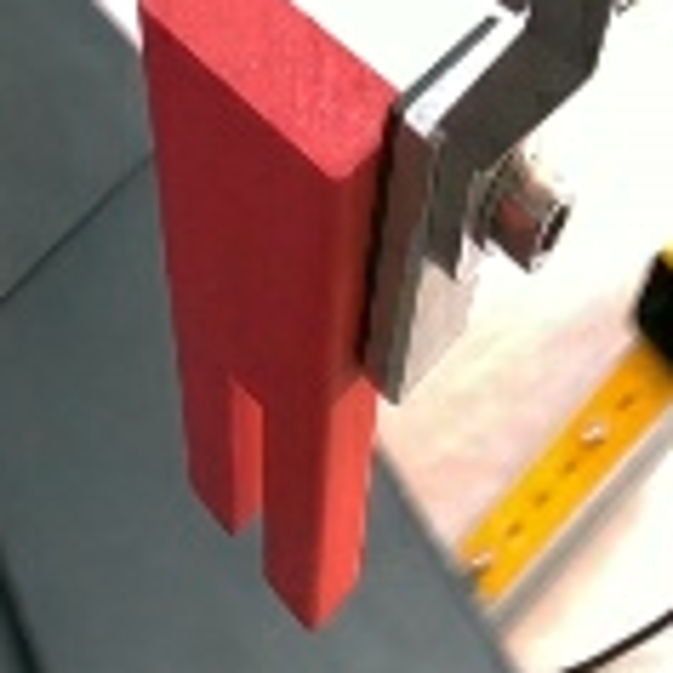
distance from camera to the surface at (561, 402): 547 millimeters
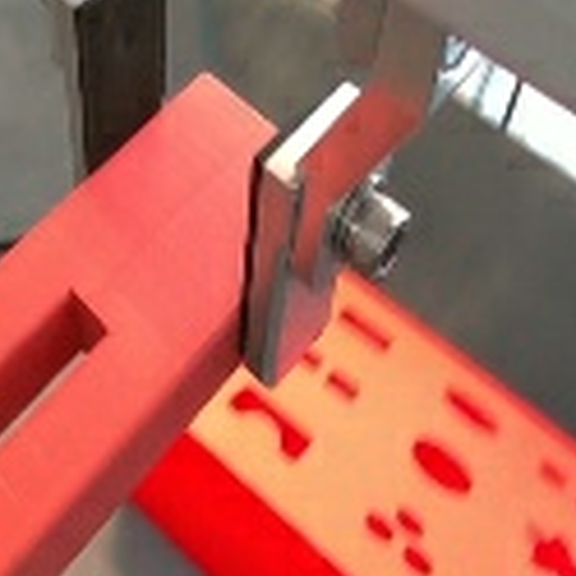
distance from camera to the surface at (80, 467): 110 millimeters
